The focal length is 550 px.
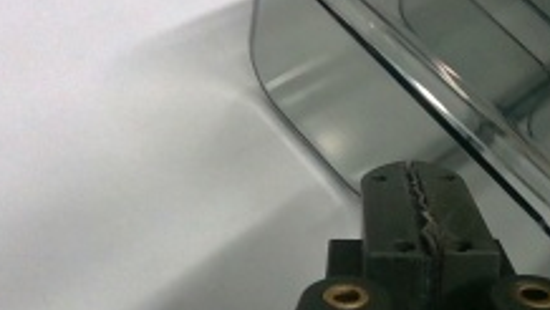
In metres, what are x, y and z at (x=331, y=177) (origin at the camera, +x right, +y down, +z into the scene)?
(0.016, 0.006, 0.151)

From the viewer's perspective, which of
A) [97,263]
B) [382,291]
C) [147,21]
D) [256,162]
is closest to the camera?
[382,291]

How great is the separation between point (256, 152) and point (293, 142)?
1.1 centimetres

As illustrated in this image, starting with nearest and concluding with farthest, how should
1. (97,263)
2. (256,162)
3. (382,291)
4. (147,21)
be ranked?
(382,291)
(97,263)
(256,162)
(147,21)

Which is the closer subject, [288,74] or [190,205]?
[190,205]

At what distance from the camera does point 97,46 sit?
0.538 ft

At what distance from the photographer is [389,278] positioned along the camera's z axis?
0.244ft

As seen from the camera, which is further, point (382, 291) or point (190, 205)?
point (190, 205)

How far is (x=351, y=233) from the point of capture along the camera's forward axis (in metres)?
0.142

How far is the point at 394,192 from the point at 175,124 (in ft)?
0.258

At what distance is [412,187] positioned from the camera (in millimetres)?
93

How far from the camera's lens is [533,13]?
8.23 inches

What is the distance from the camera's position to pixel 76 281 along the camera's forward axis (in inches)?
4.97

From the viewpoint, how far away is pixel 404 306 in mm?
74

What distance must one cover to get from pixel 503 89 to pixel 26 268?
15.0 centimetres

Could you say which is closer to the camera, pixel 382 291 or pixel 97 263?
pixel 382 291

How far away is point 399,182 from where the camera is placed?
0.094 m

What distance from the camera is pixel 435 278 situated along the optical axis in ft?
0.241

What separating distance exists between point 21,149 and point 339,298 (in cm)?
10.2

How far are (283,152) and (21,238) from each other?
6.6 cm

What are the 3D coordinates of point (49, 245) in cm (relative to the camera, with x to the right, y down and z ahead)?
(-5.0, 2.1, 13.0)

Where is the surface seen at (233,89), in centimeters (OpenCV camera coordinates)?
(-1.1, -1.9, 16.3)

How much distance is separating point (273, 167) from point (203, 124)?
0.023m
